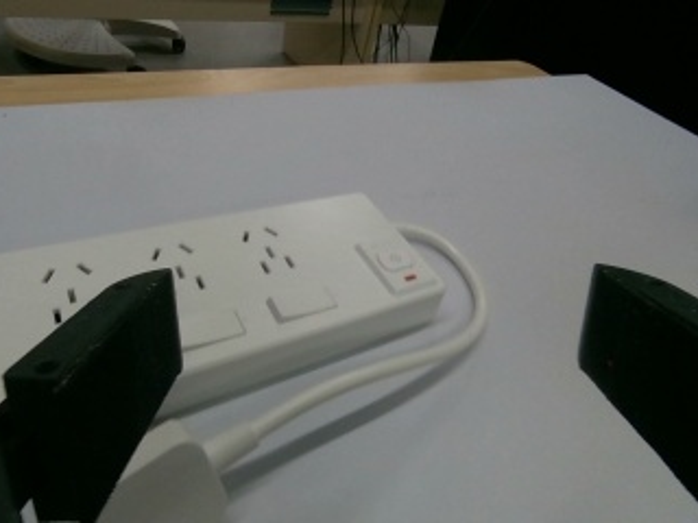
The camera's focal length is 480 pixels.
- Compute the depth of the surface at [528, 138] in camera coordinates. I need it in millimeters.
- 465 mm or so.
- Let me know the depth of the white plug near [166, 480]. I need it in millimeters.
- The depth is 140 mm.
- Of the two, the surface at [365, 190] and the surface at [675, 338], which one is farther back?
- The surface at [365, 190] is farther.
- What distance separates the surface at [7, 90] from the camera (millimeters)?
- That's 371 mm.
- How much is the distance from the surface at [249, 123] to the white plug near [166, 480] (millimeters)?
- Roughly 293 mm.
